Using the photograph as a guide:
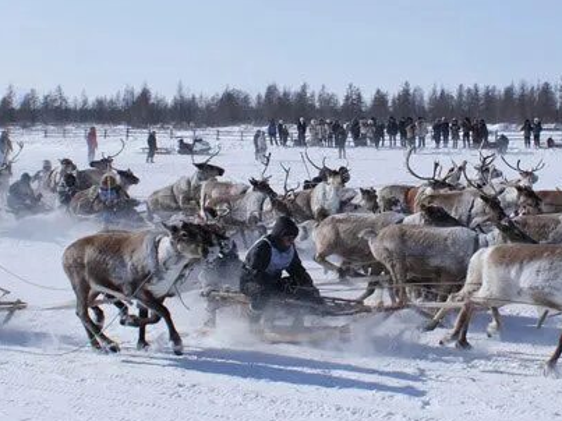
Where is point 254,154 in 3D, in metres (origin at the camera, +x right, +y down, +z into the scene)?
(-0.99, -2.21, 35.08)

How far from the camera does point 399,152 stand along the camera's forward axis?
36890 mm

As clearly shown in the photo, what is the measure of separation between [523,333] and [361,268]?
245 centimetres

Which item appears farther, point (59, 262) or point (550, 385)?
point (59, 262)

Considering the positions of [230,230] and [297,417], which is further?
[230,230]

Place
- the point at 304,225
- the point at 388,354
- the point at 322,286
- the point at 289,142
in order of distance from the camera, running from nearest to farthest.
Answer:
the point at 388,354, the point at 322,286, the point at 304,225, the point at 289,142

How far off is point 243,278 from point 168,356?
38.2 inches

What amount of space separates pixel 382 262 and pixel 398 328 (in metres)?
1.23

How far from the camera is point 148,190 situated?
960 inches

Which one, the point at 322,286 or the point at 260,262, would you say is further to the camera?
the point at 322,286

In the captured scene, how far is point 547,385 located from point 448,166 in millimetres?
22578

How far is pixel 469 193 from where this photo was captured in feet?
41.6

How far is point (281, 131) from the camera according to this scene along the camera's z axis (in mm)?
40699

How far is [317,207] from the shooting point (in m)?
14.0

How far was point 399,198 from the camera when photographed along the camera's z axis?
14473 millimetres

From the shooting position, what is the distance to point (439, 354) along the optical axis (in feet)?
25.3

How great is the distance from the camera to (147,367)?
765cm

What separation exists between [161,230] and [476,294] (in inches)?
113

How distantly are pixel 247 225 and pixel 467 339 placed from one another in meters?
4.08

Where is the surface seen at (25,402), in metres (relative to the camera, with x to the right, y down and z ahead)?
(-1.78, 1.34, 6.81)

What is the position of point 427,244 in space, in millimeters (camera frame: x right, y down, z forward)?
(1510, 356, 9133)

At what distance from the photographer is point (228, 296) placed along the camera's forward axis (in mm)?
8548

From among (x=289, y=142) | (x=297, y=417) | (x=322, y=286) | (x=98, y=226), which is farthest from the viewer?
(x=289, y=142)
